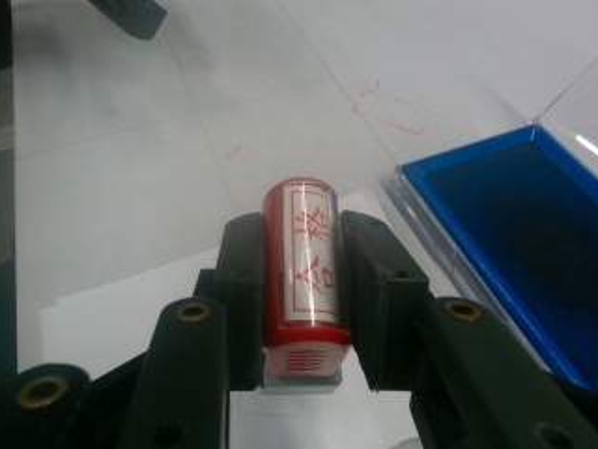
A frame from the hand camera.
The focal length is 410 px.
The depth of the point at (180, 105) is 25 cm.
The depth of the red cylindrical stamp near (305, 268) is 9 cm.
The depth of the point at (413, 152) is 23 cm.
